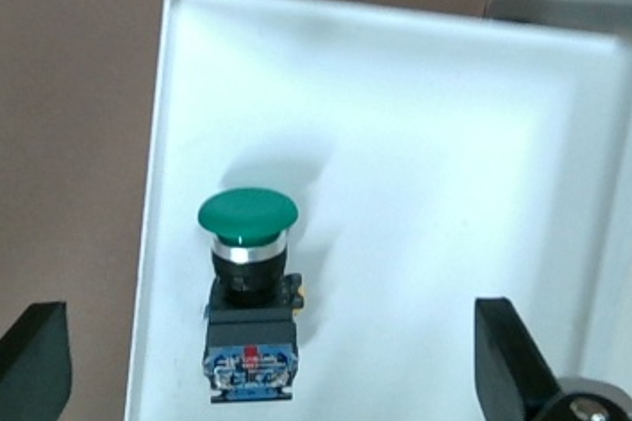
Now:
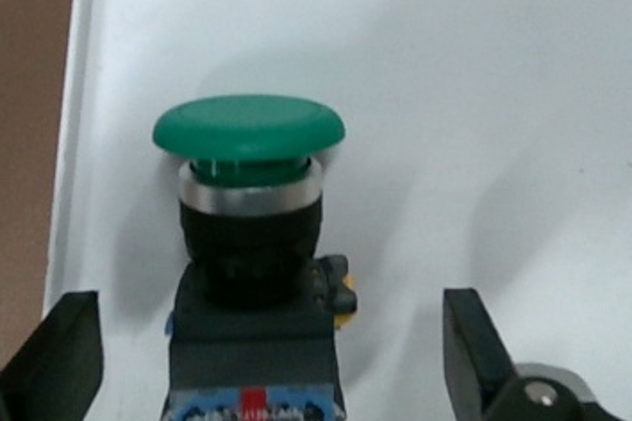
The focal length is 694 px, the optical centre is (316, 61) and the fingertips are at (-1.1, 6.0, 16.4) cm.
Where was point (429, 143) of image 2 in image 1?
[347, 215]
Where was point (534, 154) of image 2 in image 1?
[408, 218]
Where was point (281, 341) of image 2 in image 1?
[264, 323]
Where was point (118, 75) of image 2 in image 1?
[175, 176]
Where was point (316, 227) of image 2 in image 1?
[284, 263]
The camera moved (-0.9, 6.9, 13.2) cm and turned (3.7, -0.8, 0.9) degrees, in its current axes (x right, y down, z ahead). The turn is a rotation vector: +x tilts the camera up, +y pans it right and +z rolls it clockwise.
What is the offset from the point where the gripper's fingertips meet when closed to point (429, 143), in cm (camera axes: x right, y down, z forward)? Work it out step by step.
In image 1: (347, 215)
Lens distortion: small
Corrected for the turn = (347, 215) rotated by (-3.7, 0.8, -0.9) degrees = (360, 262)
Parallax in y = 262 - 143 = 119 px
Pixels from centre = 262 - 61 = 201 px
Depth = (focal length · move down - pixels from centre · move ahead) / parallax = (694 · 6.9 - 201 · 13.2) / 119 = (4788.6 - 2653.2) / 119 = 2135.4 / 119 = 17.9 cm
Right of the camera = (x - centre x) · depth / focal length = (429 - 316) · 17.9 / 694 = 2.9 cm
Down from the camera = (y - centre y) · depth / focal length = (143 - 61) · 17.9 / 694 = 2.1 cm
Offset = (right, down, depth) - fingertips = (2.9, 2.1, 17.9) - (-1.1, 6.0, 16.4) = (4.0, -3.9, 1.5) cm
Between the fingers? no
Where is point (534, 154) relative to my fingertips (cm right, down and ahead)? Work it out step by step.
In image 1: (408, 218)
Lens distortion: small
Corrected for the turn = (408, 218) rotated by (-3.7, 0.8, -0.9) degrees = (422, 265)
Parallax in x = 422 - 534 = -112 px
Pixels from centre = 422 - 316 = 106 px
Depth = (focal length · move right - pixels from centre · move ahead) / parallax = (694 · (-0.9) - 106 · 13.2) / (-112) = (-624.6 - 1399.2) / (-112) = -2023.8 / (-112) = 18.1 cm
Right of the camera = (x - centre x) · depth / focal length = (534 - 316) · 18.1 / 694 = 5.7 cm
Down from the camera = (y - centre y) · depth / focal length = (154 - 61) · 18.1 / 694 = 2.4 cm
Offset = (right, down, depth) - fingertips = (5.7, 2.4, 18.1) - (-1.1, 6.0, 16.4) = (6.8, -3.6, 1.7) cm
Between the fingers? no
